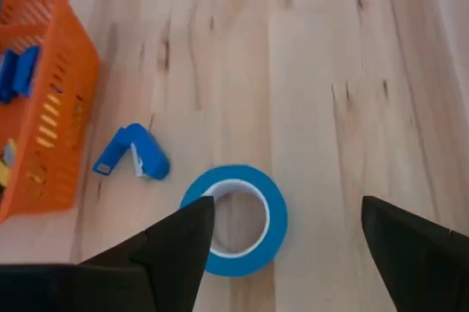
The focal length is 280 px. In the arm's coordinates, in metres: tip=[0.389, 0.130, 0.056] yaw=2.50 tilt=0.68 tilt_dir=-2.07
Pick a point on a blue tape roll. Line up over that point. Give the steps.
Blue tape roll: pixel (226, 178)
Going straight down, the gripper lands at: (294, 224)
Error right in the picture ≈ -0.037 m
Error up in the picture ≈ 0.023 m
Picture right, in the arm's axes = (cos(yaw), sin(yaw)) = (cos(2.50), sin(2.50)) = (-0.801, 0.598)
Picture up, in the arm's axes = (-sin(yaw), cos(yaw)) = (-0.598, -0.801)
Move = error right × picture right + error up × picture up = -0.037 × (-0.801, 0.598) + 0.023 × (-0.598, -0.801) = (0.016, -0.041) m
Target = tip + move = (0.389, 0.130) + (0.016, -0.041) = (0.405, 0.089) m
Length of the move = √(0.016² + (-0.041)²) = 0.044 m
Lined up before moving (within 0.02 m)? 0.044 ≥ 0.02, so no
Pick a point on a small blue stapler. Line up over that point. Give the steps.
Small blue stapler: pixel (134, 138)
Going straight down, the gripper lands at: (294, 224)
Error right in the picture ≈ -0.101 m
Error up in the picture ≈ 0.054 m
Picture right, in the arm's axes = (cos(yaw), sin(yaw)) = (cos(2.50), sin(2.50)) = (-0.801, 0.598)
Picture up, in the arm's axes = (-sin(yaw), cos(yaw)) = (-0.598, -0.801)
Move = error right × picture right + error up × picture up = -0.101 × (-0.801, 0.598) + 0.054 × (-0.598, -0.801) = (0.049, -0.104) m
Target = tip + move = (0.389, 0.130) + (0.049, -0.104) = (0.438, 0.026) m
Length of the move = √(0.049² + (-0.104)²) = 0.115 m
Lined up before moving (within 0.02 m)? 0.115 ≥ 0.02, so no
